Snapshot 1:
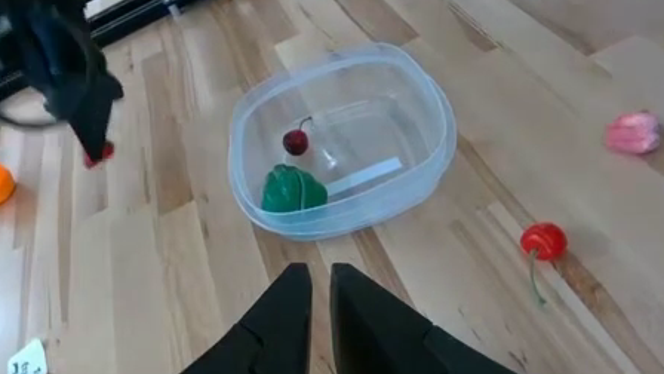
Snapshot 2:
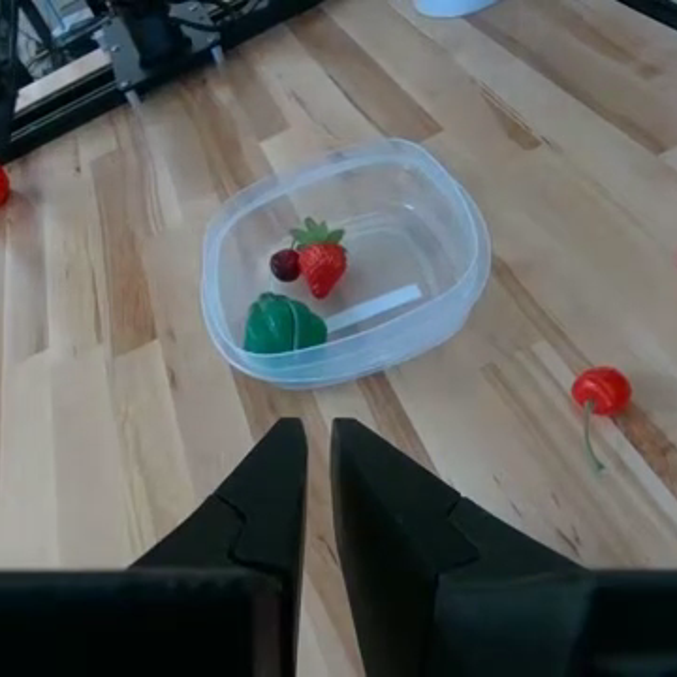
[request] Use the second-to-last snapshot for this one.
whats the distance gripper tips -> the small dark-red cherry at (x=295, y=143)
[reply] 31 centimetres
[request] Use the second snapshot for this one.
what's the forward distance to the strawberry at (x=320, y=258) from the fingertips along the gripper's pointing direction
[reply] 29 centimetres
